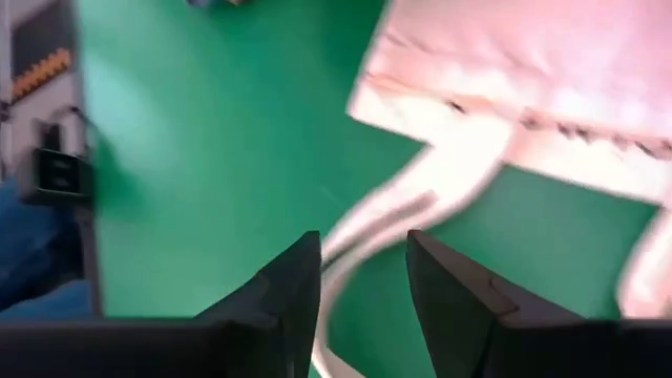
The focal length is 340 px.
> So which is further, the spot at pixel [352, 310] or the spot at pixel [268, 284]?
the spot at pixel [352, 310]
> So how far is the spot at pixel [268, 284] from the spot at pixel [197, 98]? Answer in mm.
291 millimeters
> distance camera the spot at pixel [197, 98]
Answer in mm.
314 millimeters
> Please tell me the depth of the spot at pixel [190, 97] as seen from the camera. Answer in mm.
318 millimeters
